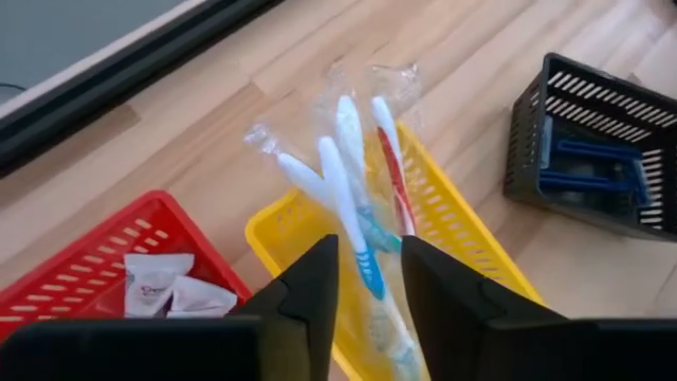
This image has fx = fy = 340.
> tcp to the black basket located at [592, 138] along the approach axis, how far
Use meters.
About 0.198 m, forward only.
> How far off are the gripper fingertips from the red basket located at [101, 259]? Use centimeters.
Around 15.2 cm, I'd say.
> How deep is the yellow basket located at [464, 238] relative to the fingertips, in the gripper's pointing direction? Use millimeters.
Still 97 mm.
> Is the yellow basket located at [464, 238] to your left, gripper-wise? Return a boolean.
false
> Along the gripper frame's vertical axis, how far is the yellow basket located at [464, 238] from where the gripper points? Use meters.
Go 0.045 m down.
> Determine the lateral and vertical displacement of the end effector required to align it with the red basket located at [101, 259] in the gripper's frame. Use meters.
The gripper should go 0.136 m left and 0.037 m down.
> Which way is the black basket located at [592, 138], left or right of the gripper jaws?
Looks like right.
